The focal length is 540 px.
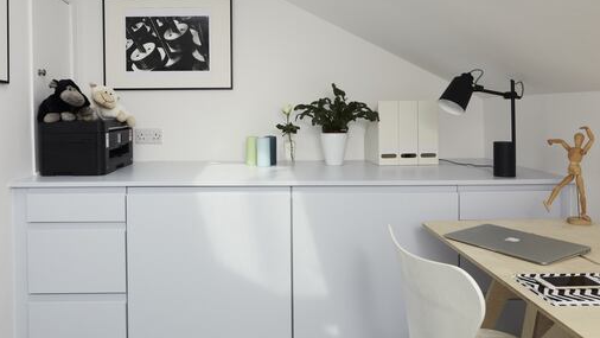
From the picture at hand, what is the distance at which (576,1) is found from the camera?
5.34ft

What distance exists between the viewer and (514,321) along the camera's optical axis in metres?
2.40

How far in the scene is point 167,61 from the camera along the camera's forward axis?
294cm

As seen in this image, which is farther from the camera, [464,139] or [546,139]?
[464,139]

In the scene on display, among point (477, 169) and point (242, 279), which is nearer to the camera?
point (242, 279)

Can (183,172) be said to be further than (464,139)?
No

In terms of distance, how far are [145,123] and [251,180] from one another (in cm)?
101

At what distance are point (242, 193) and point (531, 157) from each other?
145 centimetres

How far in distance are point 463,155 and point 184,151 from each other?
1561 millimetres

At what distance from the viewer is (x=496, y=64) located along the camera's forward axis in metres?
2.48

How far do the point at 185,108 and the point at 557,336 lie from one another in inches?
80.4

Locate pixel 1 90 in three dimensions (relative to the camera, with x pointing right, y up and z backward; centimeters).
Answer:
(-118, 31, -205)

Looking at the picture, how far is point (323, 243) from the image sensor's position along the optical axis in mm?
2276

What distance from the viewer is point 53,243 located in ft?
7.08

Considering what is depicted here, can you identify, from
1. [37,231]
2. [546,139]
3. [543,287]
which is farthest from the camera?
[546,139]

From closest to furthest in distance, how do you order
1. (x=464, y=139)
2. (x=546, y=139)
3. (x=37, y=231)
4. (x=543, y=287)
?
(x=543, y=287) → (x=37, y=231) → (x=546, y=139) → (x=464, y=139)

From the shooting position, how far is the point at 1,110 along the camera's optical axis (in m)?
2.05

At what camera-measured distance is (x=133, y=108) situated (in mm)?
2948

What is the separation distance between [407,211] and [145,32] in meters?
1.69

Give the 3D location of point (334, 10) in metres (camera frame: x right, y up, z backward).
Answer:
(0.17, 0.81, -2.78)

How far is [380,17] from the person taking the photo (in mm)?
2573

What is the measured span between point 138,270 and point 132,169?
0.64 metres

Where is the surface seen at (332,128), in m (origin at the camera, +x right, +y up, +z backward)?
(0.16, 0.21, -2.85)
